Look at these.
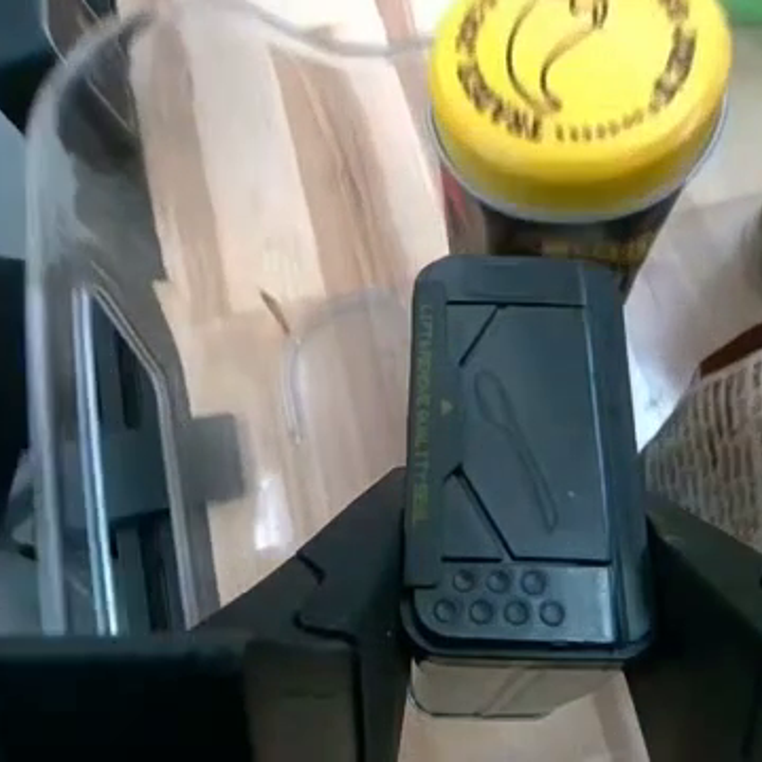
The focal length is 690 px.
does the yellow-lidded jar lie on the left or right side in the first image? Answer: Right.
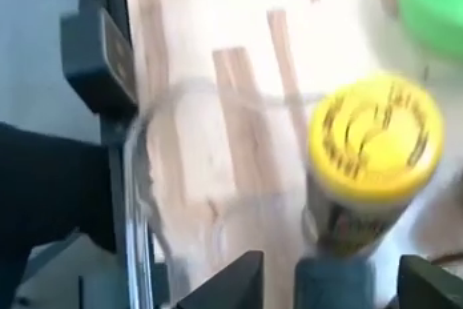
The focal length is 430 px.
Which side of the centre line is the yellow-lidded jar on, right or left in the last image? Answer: Right.
